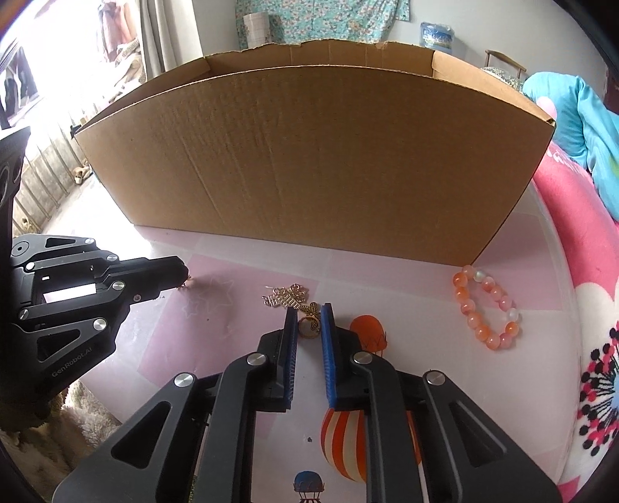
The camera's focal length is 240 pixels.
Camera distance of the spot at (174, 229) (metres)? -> 0.180 m.
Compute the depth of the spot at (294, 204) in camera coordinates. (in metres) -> 0.125 m.
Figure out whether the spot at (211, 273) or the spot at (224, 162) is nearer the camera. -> The spot at (224, 162).
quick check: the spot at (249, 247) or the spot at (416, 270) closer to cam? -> The spot at (416, 270).
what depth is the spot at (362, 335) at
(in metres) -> 0.122 m.
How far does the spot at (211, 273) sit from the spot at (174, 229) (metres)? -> 0.065 m.
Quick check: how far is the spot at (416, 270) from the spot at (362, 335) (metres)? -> 0.055 m.
